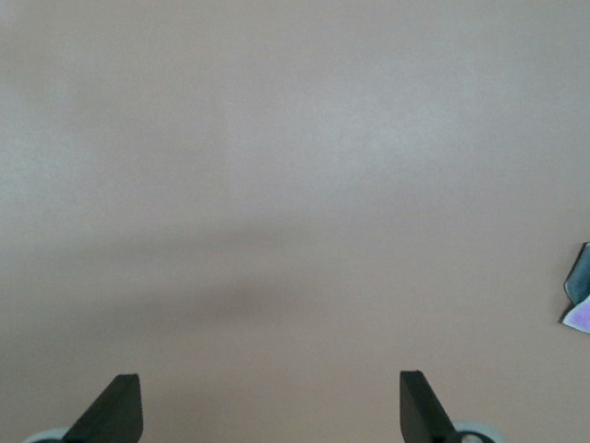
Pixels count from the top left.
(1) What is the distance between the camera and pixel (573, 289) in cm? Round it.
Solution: 60 cm
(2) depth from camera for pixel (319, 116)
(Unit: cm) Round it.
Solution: 59 cm
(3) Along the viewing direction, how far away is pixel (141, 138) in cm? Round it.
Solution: 60 cm
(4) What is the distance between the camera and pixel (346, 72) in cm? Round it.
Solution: 58 cm
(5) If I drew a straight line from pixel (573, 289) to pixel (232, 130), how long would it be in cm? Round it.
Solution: 52 cm
